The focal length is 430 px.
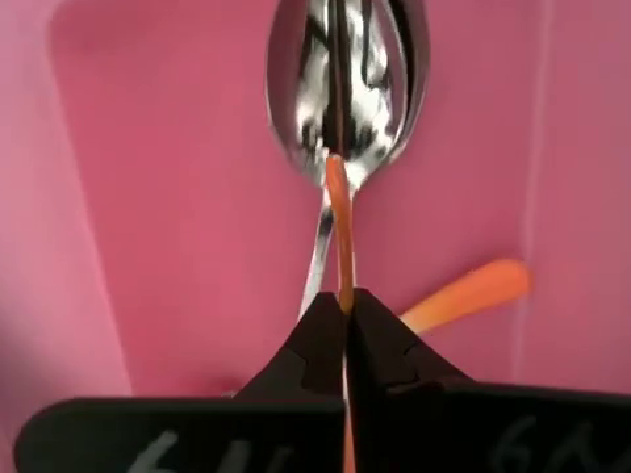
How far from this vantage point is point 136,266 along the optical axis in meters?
0.173

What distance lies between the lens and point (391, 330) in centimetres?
8.2

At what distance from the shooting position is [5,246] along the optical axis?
0.606ft

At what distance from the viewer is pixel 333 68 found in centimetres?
11.2

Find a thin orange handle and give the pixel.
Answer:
[343,216]

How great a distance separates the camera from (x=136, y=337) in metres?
0.183

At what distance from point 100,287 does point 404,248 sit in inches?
5.11

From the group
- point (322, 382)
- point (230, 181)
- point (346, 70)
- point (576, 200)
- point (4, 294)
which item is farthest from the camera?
point (4, 294)

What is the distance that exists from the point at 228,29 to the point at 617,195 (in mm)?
130

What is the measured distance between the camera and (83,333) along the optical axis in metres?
0.190

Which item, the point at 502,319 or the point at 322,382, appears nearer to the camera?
the point at 322,382

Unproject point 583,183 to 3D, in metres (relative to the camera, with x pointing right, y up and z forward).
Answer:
(0.080, 0.016, 0.132)

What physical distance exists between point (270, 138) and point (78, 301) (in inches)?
4.67

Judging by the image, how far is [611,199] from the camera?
131 millimetres

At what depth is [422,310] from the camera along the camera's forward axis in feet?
0.495

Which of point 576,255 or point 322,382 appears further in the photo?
point 576,255

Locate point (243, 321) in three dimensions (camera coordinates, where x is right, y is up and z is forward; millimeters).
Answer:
(-29, -34, 169)

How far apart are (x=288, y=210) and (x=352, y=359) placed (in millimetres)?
77
